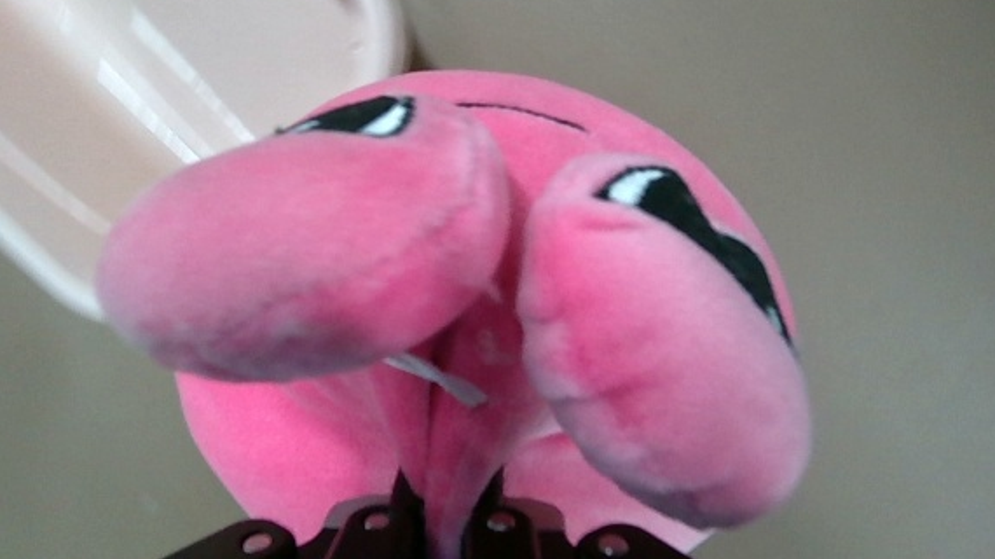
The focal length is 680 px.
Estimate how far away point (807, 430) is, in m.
0.100
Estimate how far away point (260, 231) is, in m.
0.093
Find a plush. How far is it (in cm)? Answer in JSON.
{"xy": [463, 276], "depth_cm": 10.3}
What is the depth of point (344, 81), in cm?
43.8
